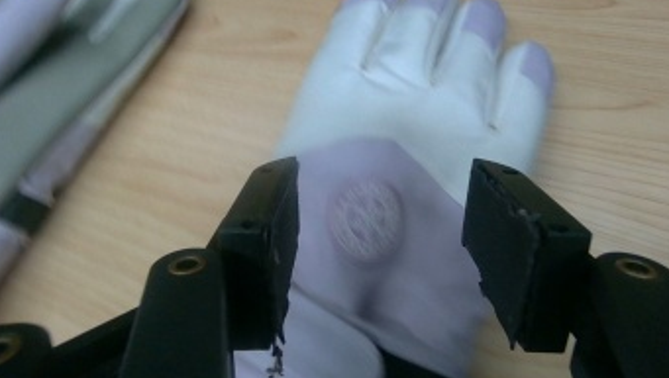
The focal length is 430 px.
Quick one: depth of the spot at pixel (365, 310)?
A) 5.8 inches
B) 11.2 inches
A
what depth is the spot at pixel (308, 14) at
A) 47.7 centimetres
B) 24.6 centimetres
B
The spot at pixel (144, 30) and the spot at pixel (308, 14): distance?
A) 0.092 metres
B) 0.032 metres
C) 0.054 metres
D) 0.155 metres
A
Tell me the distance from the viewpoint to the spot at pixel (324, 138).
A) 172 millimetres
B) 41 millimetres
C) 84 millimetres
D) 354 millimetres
A
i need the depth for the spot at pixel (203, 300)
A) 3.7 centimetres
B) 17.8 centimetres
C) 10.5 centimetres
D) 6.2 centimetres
D
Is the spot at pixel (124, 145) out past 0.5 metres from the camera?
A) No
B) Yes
A
